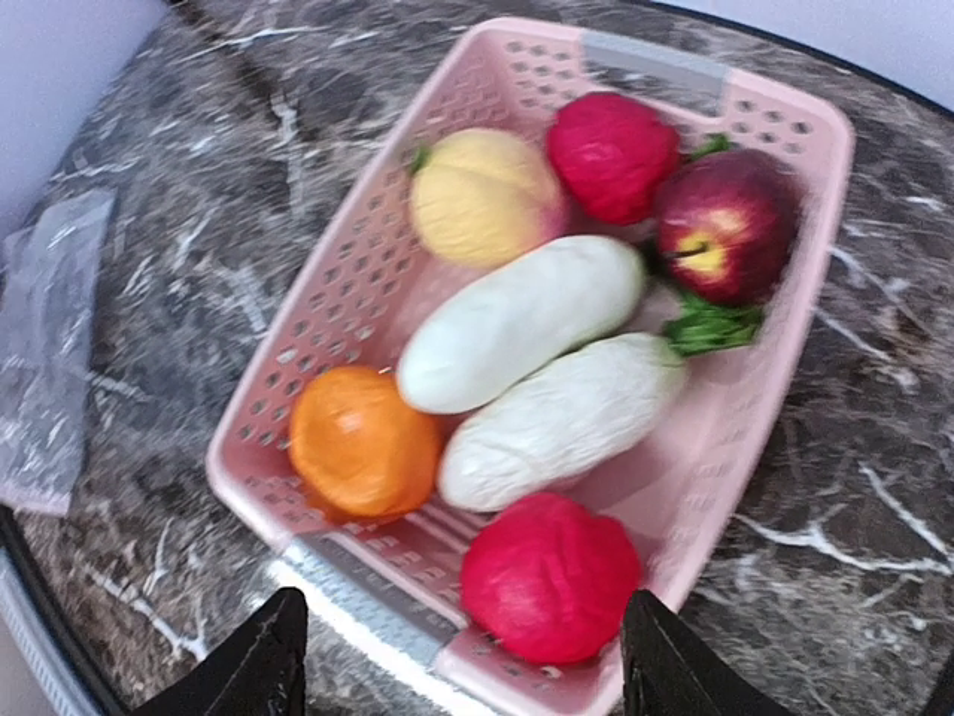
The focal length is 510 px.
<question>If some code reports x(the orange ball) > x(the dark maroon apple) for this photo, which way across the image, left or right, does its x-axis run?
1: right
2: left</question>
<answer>2</answer>
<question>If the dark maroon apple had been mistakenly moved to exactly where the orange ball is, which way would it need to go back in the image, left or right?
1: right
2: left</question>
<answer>1</answer>
